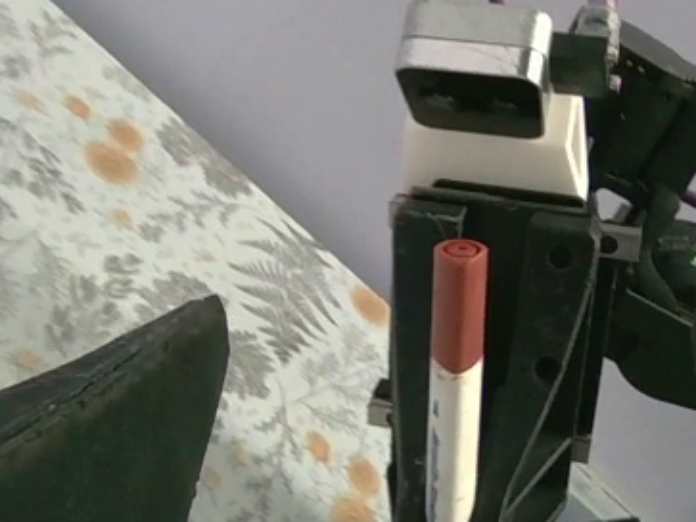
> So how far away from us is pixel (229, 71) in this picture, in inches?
Around 28.0in.
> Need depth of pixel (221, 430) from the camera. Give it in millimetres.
Approximately 524mm.
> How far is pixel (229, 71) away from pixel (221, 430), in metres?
Estimated: 0.323m.
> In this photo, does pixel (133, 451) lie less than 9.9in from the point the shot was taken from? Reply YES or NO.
YES
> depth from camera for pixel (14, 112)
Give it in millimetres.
About 588mm.
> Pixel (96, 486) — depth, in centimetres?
It's 10.5cm away.
